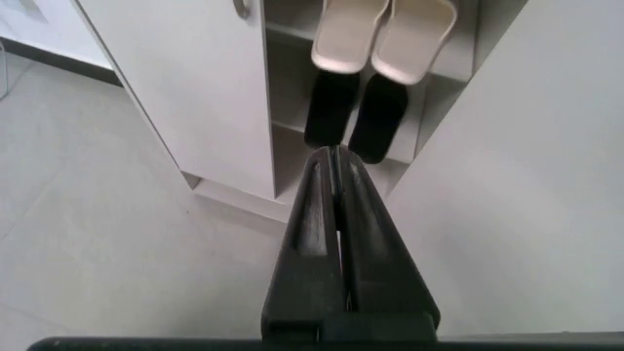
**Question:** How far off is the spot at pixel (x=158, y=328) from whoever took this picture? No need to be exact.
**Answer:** 53 cm

